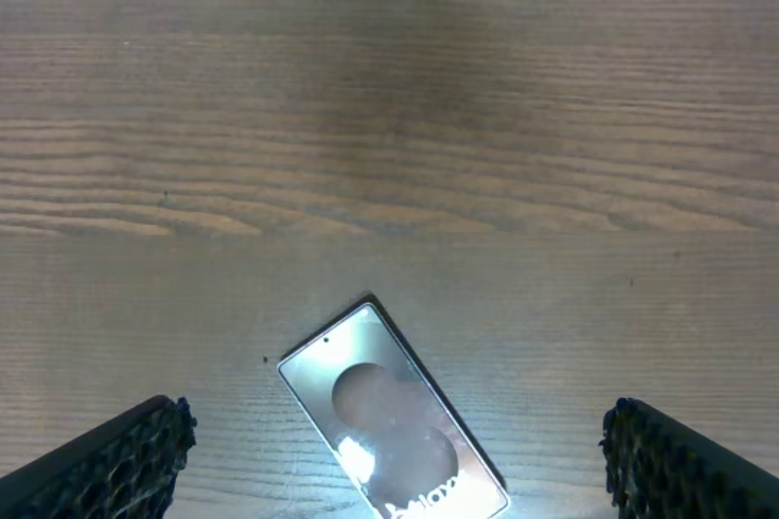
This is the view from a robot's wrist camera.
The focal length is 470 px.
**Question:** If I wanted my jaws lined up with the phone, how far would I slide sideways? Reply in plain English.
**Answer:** 1.6 cm to the left, roughly.

